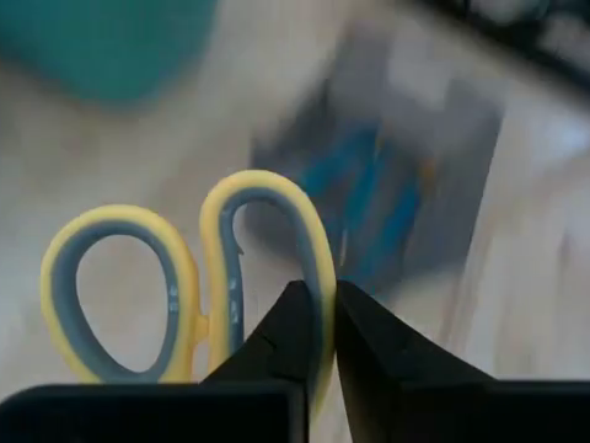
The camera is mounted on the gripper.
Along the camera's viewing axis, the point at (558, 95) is 48 cm out.
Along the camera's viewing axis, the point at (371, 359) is 7 cm out.
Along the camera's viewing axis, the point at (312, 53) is 38 cm out.
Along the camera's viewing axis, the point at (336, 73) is 36 cm out.
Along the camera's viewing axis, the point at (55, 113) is 27 cm out.
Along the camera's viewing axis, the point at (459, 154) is 37 cm out.
